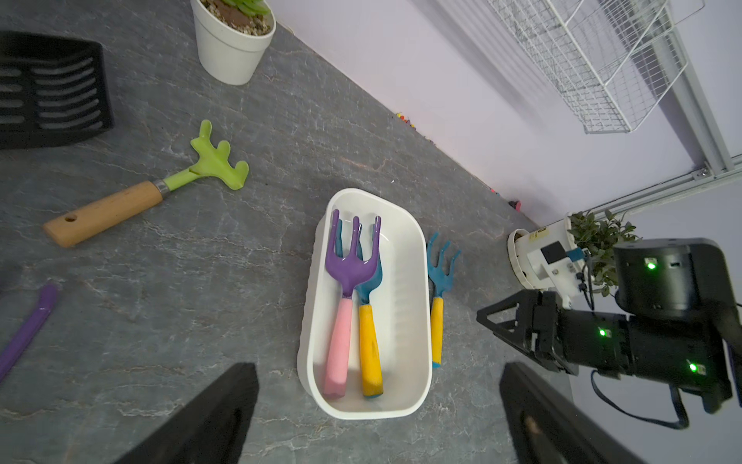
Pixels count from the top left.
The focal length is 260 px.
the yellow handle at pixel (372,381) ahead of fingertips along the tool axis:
5.5 in
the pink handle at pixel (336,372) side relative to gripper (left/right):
left
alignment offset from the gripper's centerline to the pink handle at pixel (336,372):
left 1.7 in and down 7.0 in
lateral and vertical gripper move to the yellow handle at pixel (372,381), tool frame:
left 0.1 in and down 8.2 in
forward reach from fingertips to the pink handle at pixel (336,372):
5.1 in
